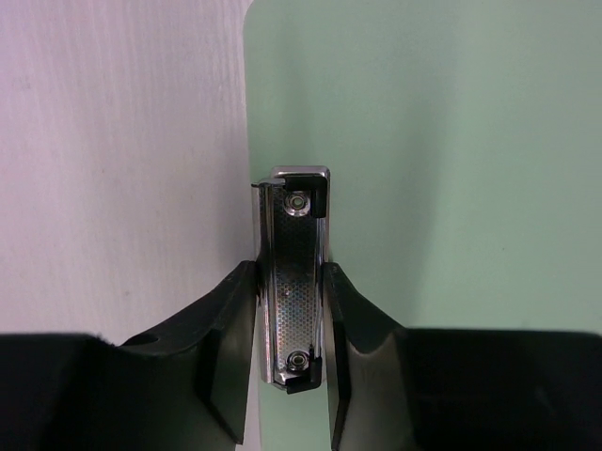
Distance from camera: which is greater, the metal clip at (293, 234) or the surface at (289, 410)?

surface at (289, 410)

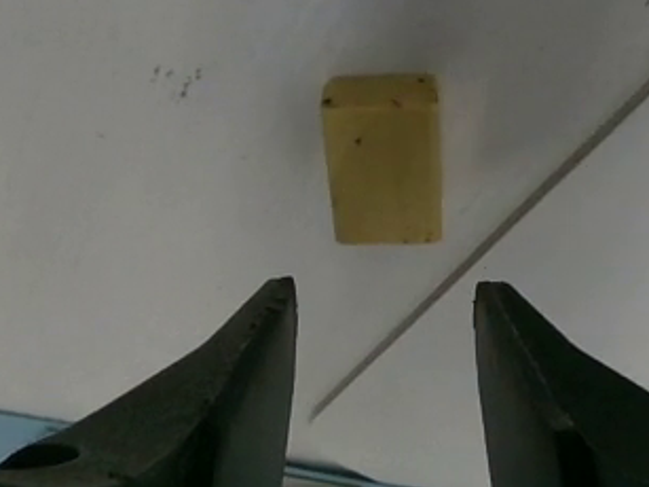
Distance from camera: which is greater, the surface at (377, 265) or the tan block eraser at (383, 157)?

surface at (377, 265)

